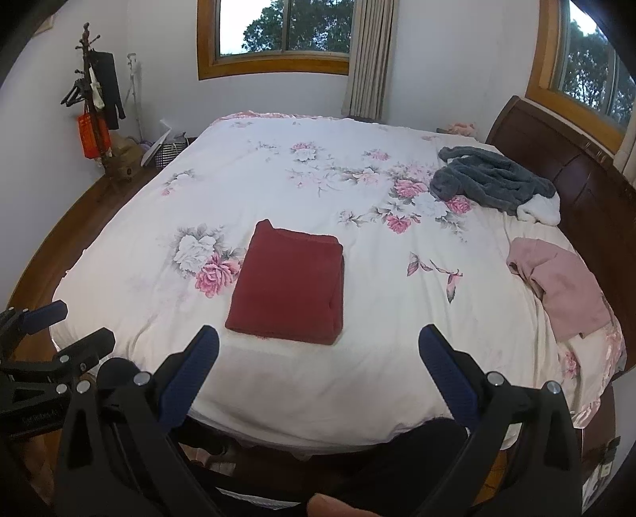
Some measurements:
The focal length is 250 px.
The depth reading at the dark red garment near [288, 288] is 20.7 in.
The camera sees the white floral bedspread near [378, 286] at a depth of 22.9 in.
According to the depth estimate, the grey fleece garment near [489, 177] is 33.1 in from the camera.
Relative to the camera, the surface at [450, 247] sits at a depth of 26.8 in.
